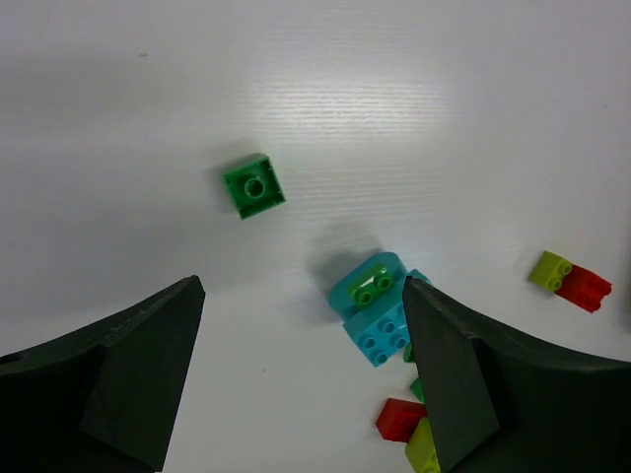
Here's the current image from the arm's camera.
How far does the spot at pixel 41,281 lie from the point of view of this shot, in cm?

Around 24.7 cm.

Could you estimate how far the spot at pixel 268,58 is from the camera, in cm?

It's roughly 24.3 cm from the lens.

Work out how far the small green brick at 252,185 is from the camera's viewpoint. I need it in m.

Depth: 0.249 m.

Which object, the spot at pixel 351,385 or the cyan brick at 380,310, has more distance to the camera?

The spot at pixel 351,385 is farther.

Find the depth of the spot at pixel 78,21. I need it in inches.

Around 8.3 in.

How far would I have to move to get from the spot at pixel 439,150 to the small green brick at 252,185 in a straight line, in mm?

The distance is about 146 mm.

